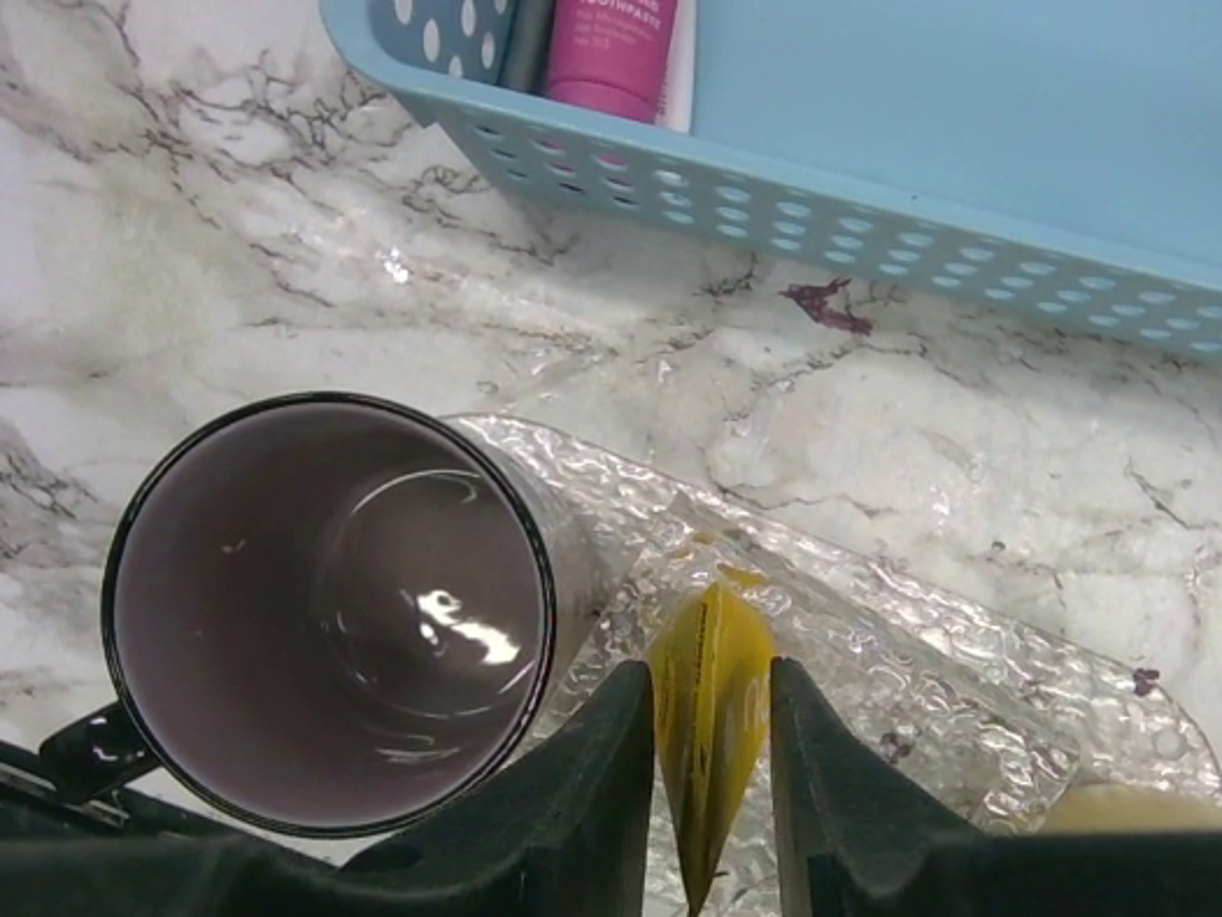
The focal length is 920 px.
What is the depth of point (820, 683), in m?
0.272
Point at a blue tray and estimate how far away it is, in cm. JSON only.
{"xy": [1218, 180], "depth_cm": 26.7}
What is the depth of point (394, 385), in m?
0.266
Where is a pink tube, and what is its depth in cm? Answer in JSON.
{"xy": [608, 47], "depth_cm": 23.1}
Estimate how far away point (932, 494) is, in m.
0.271
